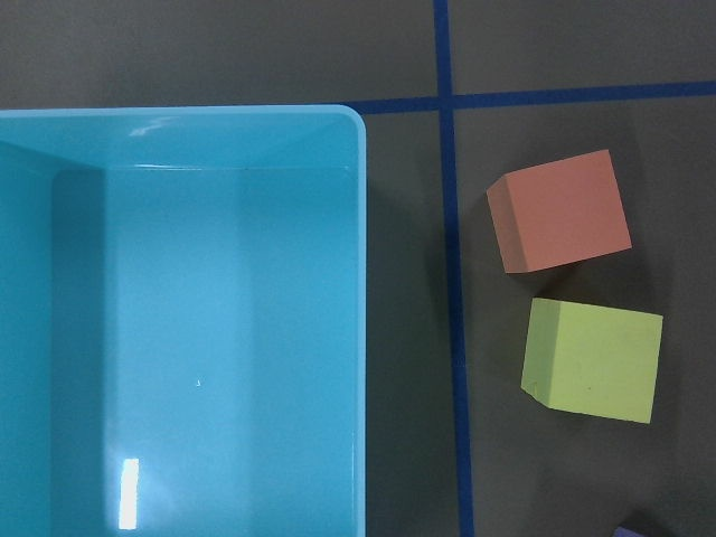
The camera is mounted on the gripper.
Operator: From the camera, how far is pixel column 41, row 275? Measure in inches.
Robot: 14.2
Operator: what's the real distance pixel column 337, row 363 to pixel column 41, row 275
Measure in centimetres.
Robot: 21.5
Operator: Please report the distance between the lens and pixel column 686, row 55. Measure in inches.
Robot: 14.2
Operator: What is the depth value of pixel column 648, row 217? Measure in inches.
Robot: 14.2
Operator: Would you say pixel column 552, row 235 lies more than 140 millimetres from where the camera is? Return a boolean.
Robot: true
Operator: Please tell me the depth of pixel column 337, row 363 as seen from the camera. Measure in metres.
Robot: 0.366
